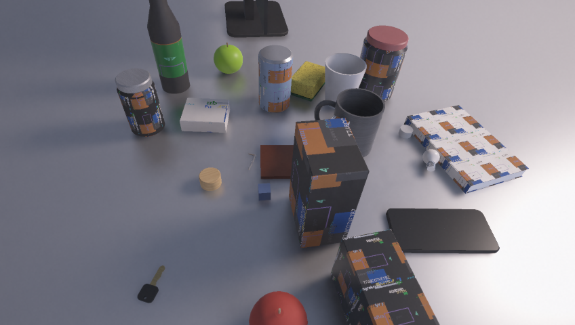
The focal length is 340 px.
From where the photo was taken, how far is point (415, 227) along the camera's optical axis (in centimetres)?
53.3

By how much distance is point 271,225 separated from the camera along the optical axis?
0.530m

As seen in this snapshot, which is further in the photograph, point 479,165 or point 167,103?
point 167,103

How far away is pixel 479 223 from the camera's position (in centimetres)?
54.5

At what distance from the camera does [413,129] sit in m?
0.688

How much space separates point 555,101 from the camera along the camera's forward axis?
803 millimetres

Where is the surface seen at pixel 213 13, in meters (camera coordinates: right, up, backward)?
(-0.219, 0.442, -1.021)

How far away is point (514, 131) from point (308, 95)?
441 mm

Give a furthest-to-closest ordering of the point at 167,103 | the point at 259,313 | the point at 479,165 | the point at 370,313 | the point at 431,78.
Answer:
the point at 431,78 > the point at 167,103 > the point at 479,165 > the point at 259,313 > the point at 370,313

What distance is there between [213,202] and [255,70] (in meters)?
0.398

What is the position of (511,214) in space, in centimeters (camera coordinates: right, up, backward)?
(37.2, -8.7, -57.0)

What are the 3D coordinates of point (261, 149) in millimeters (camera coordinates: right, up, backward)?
(-48, 24, -632)

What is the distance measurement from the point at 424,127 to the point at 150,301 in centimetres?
56.1

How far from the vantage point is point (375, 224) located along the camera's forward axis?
0.542 meters

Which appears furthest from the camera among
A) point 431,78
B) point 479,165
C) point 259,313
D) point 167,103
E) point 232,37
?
point 232,37

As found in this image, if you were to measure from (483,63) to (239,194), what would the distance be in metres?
0.753

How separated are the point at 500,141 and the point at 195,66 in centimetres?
69.1

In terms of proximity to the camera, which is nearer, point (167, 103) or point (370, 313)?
point (370, 313)

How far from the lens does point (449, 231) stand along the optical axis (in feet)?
1.739

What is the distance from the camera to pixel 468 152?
25.04 inches

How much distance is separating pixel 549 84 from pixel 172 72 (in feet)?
2.957

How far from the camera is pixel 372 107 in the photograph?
632mm
